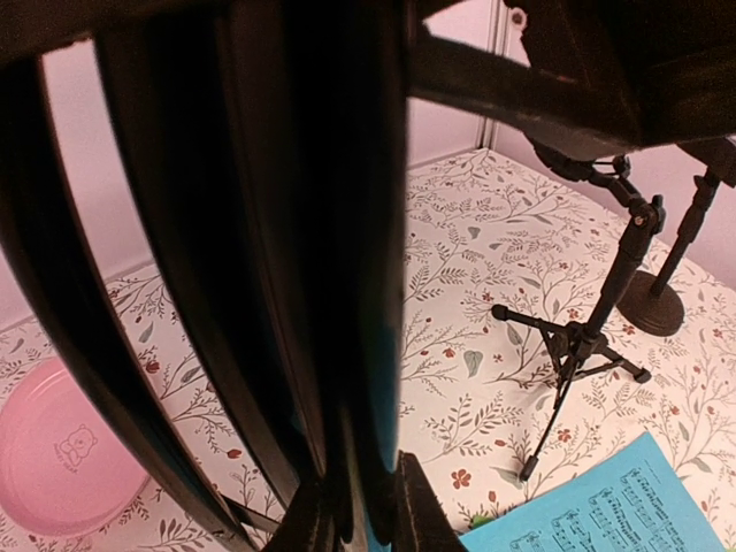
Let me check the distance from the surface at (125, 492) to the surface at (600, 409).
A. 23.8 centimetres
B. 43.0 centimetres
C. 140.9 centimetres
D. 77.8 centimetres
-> B
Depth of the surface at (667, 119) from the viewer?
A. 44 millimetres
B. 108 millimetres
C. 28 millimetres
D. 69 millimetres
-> D
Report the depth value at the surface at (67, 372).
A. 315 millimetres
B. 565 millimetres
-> A
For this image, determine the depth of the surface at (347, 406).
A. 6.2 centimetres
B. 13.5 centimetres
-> A
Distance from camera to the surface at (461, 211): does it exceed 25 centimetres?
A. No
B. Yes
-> B
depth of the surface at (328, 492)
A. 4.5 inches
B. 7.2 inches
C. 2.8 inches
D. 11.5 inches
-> C
